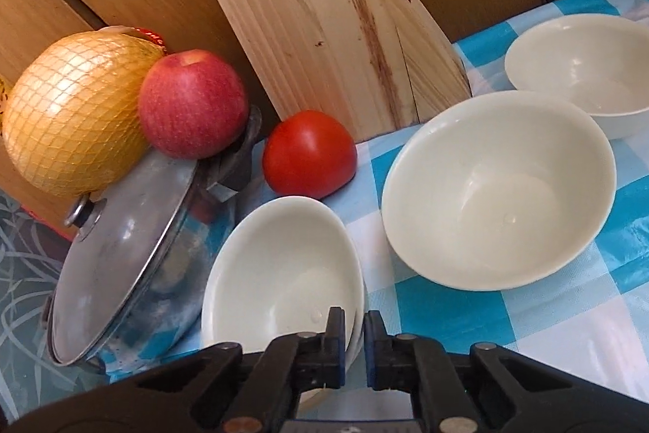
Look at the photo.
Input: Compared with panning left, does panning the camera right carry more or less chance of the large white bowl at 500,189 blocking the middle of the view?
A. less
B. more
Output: B
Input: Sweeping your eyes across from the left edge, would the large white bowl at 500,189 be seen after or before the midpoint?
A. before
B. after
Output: B
